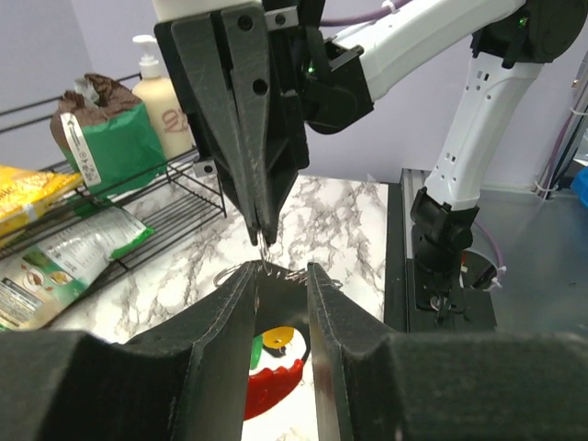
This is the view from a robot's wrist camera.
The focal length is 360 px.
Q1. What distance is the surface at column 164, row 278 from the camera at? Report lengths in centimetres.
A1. 60.1 centimetres, roughly.

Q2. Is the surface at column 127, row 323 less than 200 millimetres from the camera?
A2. no

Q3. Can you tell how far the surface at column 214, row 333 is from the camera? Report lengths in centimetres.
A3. Depth: 7.8 centimetres.

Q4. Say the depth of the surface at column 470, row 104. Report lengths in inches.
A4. Around 17.1 inches.

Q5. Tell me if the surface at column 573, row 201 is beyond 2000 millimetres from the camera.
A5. no

